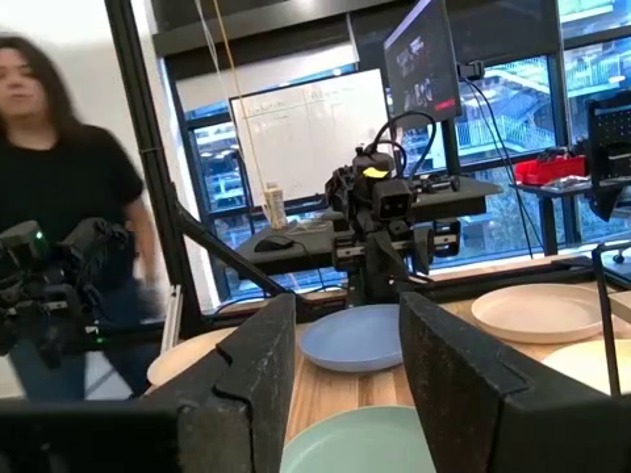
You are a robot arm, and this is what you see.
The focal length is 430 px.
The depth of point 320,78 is 3.32 m.
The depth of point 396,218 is 0.62 m.
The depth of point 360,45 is 3.41 m.
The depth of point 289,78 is 3.49 m.
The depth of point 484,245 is 3.44 m.
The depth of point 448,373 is 0.08 m.
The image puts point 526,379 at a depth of 0.06 m.
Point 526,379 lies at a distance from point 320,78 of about 3.49 m.
